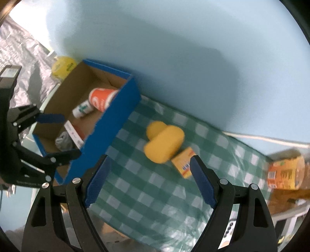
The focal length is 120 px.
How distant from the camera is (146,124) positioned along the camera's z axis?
365mm

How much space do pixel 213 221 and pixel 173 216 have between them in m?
0.297

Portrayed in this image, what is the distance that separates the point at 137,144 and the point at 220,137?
10.46 inches

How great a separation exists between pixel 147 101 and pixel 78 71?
27.6 centimetres

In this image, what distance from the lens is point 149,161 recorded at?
1.059 feet

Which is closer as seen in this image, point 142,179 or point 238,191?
point 238,191

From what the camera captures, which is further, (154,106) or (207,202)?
(154,106)

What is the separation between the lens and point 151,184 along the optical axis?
29.8 centimetres

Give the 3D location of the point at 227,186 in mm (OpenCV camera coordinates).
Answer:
(51, 39, 64)

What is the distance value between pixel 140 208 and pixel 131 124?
0.814ft

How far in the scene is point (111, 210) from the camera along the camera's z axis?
0.836 feet

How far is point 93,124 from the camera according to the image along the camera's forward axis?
348mm

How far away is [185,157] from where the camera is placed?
272 millimetres

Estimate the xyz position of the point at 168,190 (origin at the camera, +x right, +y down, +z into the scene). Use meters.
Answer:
(0.039, 0.167, 0.294)

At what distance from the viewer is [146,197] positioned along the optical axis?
282mm

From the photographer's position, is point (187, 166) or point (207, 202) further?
point (187, 166)

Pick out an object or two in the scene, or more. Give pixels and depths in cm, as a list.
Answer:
- tablecloth [147, 186]: 29.5 cm
- yellow toy [165, 142]: 24.6 cm

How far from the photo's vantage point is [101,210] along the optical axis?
0.250m
